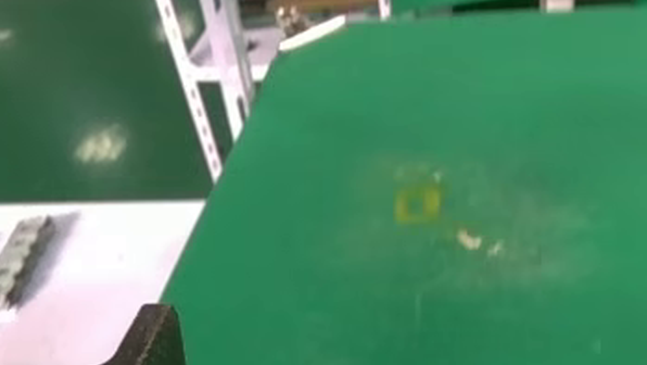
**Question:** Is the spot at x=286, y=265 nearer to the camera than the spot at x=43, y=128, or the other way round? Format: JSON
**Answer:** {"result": "spot at x=286, y=265"}

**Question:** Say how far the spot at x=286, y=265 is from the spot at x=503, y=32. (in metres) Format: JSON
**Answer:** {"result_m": 0.358}

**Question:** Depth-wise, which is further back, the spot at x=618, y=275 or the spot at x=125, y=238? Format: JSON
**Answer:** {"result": "spot at x=125, y=238"}

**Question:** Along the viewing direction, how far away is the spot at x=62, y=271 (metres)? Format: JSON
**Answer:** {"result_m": 0.753}

